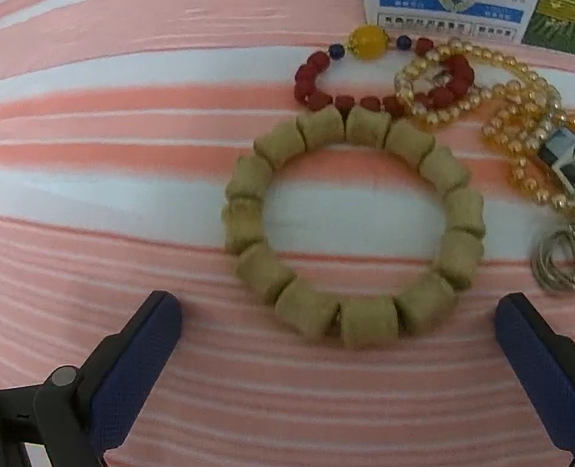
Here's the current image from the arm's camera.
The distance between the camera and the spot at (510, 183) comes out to 12 cm.
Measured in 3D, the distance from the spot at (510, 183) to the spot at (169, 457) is 15 cm.
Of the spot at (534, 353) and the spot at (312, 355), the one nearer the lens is the spot at (534, 353).
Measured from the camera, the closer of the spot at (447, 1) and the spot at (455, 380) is the spot at (455, 380).
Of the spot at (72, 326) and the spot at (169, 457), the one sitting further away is the spot at (72, 326).
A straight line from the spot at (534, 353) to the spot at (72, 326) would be 15 cm long.
